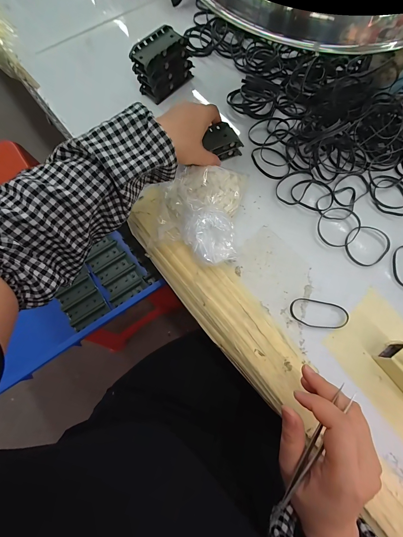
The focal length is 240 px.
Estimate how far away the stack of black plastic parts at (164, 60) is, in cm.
41.0
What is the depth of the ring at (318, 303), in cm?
31.1
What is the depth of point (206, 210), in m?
0.301
